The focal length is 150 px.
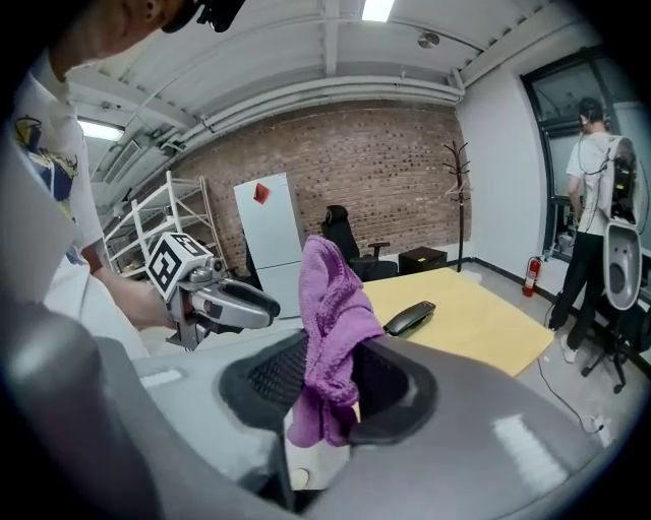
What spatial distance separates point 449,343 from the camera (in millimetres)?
317

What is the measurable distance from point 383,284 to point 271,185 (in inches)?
48.45

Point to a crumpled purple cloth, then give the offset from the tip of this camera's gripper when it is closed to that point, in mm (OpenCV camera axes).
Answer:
(331, 305), offset (8, -23, -11)

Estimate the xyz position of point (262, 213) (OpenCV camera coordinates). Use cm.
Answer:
(-60.5, -40.4, 131.7)

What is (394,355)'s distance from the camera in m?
0.062

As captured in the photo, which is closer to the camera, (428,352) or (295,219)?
(428,352)

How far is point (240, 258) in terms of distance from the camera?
6.877 ft

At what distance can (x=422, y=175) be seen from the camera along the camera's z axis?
68.77 inches

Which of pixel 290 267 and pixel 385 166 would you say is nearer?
pixel 290 267

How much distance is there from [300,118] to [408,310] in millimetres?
2337

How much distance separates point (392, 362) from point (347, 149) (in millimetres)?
2153

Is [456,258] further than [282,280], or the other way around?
[456,258]

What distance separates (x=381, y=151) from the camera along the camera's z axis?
1676 millimetres

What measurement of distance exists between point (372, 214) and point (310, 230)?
0.840m

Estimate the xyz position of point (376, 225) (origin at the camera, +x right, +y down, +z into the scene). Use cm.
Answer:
(64.2, -42.4, 197.2)

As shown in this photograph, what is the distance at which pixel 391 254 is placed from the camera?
2.090 metres

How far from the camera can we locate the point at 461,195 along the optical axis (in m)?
1.413

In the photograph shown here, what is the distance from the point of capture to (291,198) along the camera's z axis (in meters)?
1.356
